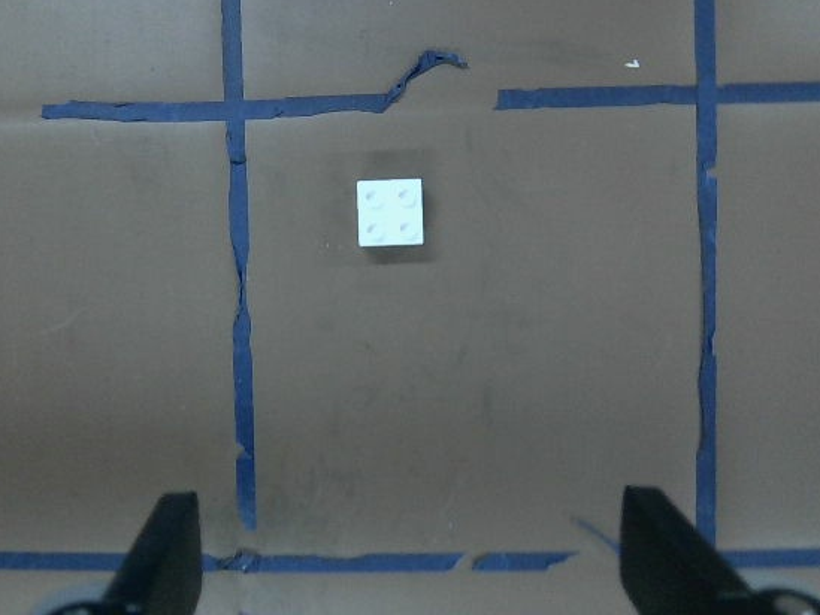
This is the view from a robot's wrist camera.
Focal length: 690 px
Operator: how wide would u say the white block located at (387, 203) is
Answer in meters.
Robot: I'd put it at 0.031 meters.
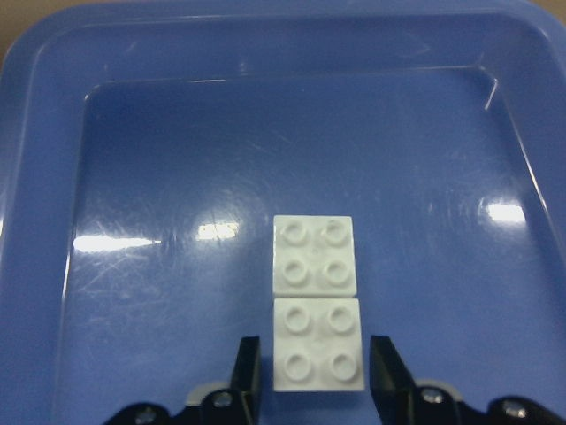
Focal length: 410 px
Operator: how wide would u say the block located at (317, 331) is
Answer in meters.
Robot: I'd put it at 0.031 meters.
